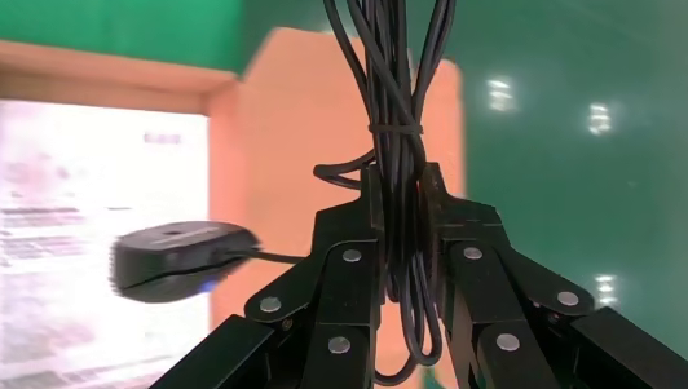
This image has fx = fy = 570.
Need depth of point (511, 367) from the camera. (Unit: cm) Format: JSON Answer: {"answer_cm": 8.3}
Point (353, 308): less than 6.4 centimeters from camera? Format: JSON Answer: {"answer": false}
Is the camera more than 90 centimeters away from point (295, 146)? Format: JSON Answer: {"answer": false}
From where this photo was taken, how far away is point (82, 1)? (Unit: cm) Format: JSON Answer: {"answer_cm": 42.0}
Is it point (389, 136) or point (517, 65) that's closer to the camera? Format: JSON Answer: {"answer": "point (389, 136)"}
